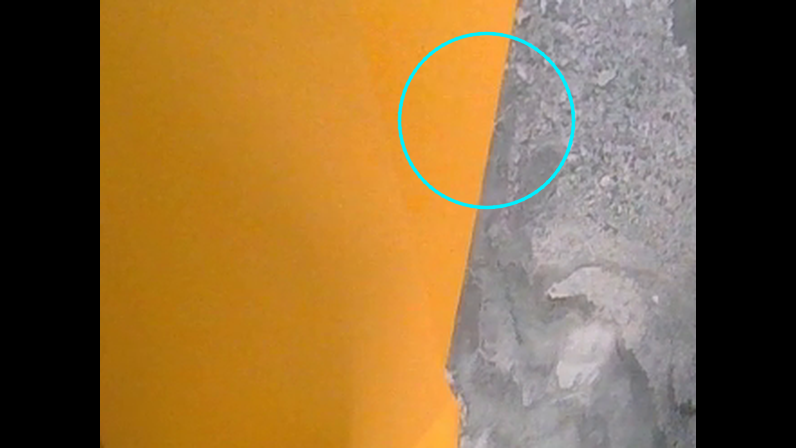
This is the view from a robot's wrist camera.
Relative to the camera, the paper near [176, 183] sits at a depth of 61 millimetres.
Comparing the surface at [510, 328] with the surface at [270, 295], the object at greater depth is the surface at [510, 328].
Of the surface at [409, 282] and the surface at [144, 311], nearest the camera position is the surface at [144, 311].
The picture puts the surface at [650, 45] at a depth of 139 millimetres.
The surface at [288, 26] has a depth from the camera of 64 millimetres.
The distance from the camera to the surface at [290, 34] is 64 millimetres.
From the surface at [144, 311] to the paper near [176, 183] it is 12 millimetres.
